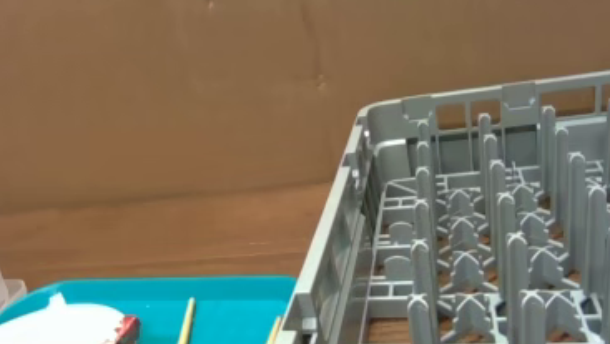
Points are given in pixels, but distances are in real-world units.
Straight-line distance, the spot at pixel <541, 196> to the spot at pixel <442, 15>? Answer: 201 mm
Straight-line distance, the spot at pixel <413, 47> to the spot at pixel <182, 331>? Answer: 359 mm
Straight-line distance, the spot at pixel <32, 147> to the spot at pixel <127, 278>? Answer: 336 mm
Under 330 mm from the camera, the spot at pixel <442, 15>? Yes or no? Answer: no
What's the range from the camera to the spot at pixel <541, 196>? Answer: Somewhere near 487 mm.
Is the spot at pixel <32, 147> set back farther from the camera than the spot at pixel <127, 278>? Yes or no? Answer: yes
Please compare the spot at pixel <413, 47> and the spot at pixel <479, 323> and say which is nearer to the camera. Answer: Pretty sure it's the spot at pixel <479, 323>.
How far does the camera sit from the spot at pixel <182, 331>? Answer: It's about 422 mm away.
